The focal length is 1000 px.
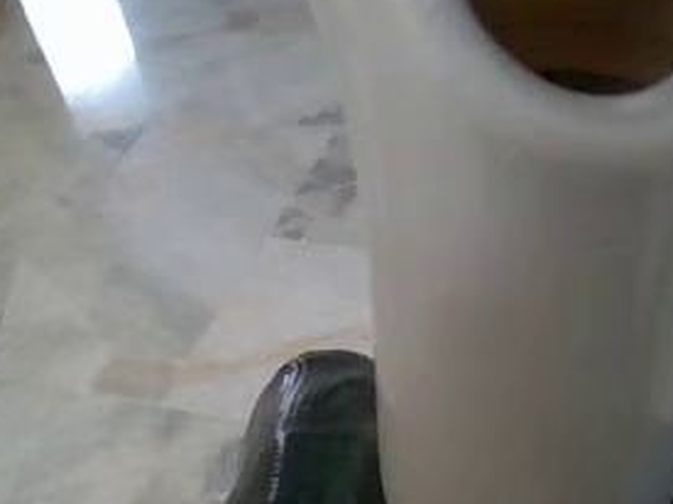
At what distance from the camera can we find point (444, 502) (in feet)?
0.205

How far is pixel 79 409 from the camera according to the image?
1152mm

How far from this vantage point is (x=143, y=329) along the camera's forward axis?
1240mm

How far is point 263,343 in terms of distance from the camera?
3.895ft

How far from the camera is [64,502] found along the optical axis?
1054mm

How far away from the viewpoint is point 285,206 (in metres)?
1.382

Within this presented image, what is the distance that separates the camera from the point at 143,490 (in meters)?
1.047

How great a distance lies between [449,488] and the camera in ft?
0.204

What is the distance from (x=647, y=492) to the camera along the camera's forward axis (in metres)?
0.062
